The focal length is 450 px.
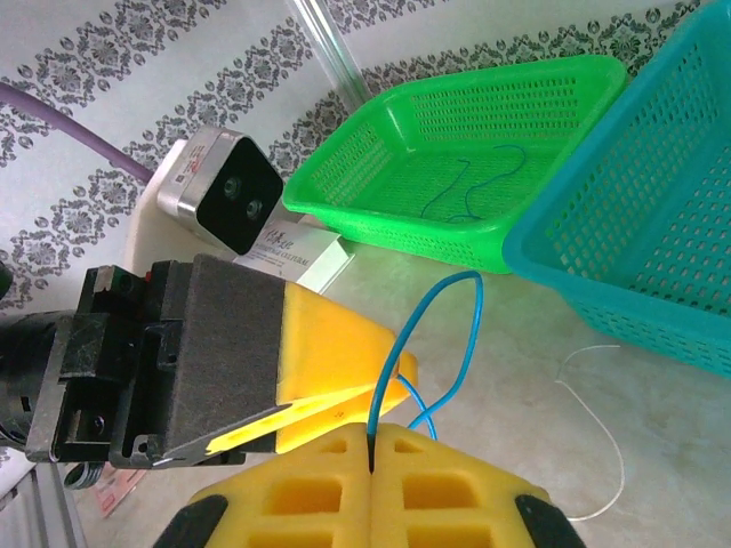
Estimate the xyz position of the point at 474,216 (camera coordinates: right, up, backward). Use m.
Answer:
(0.125, 0.072, -0.518)

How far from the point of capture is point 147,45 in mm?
604

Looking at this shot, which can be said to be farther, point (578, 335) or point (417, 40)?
point (417, 40)

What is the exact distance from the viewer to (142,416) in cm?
13.6

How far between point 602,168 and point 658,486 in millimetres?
228

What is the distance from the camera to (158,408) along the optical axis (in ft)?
0.453

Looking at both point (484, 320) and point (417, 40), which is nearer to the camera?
point (484, 320)

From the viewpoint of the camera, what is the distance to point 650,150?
0.378 metres

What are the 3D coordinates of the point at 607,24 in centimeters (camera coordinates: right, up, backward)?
(26.2, 27.6, -48.2)

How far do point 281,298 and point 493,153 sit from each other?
52.4 centimetres

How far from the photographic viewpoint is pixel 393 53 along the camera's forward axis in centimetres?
70.6

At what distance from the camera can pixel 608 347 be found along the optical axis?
34.4 cm

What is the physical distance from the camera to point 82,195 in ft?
1.950

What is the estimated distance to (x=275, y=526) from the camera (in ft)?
0.190

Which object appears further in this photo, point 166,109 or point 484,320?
point 166,109

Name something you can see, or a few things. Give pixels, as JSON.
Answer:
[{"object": "blue cable", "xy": [471, 275]}]

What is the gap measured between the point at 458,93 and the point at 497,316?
0.325 m
